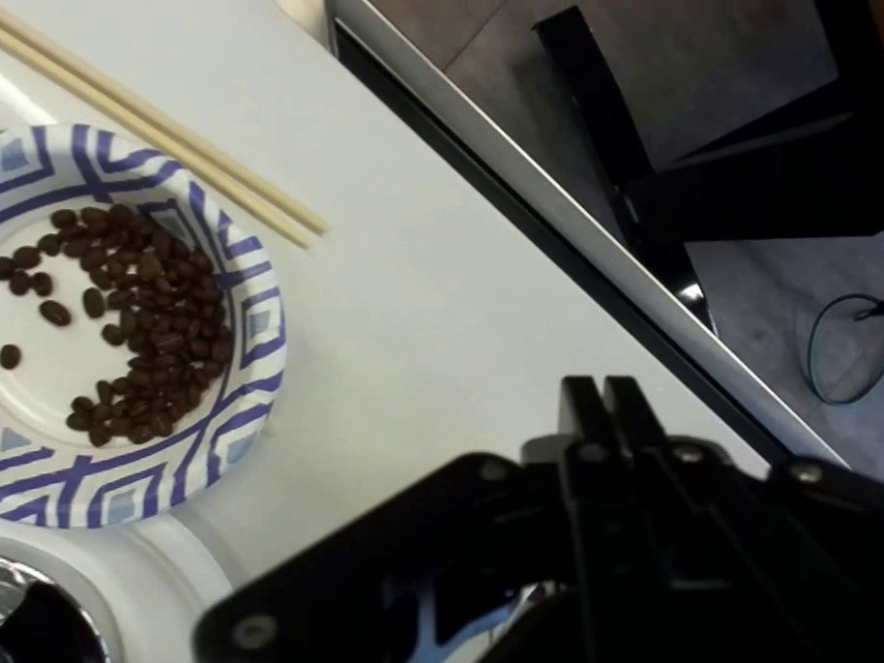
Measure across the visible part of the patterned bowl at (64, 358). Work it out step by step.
Real span ≈ 14.9 cm
Opposite edges: (64, 125), (64, 527)
Span in the image = 527 − 125 = 402 px
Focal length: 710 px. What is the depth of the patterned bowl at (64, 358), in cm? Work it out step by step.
Distance = focal length × real span ÷ span in the image = 710 × 14.9 ÷ 402 = 26.3 cm
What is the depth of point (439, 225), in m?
0.32
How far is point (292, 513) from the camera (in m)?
0.33
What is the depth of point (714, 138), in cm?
116.5
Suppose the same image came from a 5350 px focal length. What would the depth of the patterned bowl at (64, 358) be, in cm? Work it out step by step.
Distance = focal length × real span ÷ span in the image = 5350 × 14.9 ÷ 402 = 198.3 cm
